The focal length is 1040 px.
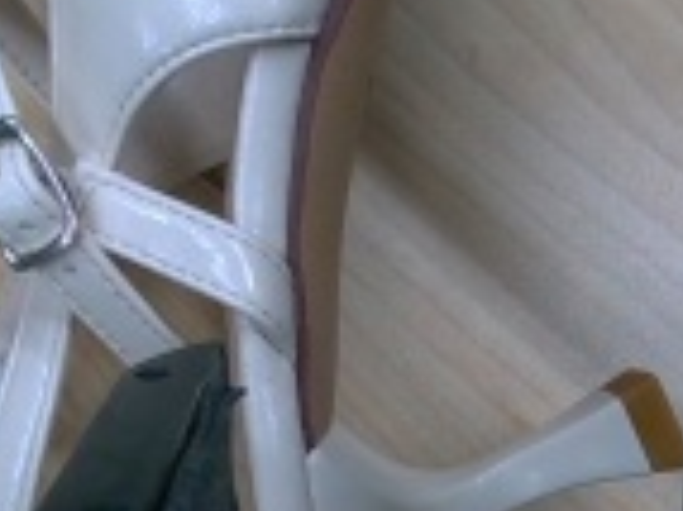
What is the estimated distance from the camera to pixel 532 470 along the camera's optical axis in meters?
0.154

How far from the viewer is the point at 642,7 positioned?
0.208m

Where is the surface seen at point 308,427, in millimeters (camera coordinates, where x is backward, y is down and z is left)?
(-135, 23, 4)

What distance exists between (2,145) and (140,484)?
0.228 ft

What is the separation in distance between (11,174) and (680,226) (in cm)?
12.6

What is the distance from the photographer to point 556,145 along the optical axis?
0.201 meters

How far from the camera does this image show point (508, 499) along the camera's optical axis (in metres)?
0.153

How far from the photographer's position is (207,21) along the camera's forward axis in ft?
0.432

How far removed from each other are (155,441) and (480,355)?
0.382 ft

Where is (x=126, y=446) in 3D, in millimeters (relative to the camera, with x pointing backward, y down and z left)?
(-82, 15, 17)

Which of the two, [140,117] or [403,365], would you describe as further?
[403,365]

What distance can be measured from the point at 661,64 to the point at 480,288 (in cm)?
5.9

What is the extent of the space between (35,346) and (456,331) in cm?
7.9

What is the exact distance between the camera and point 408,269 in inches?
7.63

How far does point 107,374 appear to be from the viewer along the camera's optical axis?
0.186 meters

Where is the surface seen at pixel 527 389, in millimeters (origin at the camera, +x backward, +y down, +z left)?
(-191, 25, -35)

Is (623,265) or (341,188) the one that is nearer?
(341,188)

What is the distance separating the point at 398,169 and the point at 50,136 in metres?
0.077

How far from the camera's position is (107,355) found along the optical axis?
18.6 cm

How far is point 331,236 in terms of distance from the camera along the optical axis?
15.2 cm
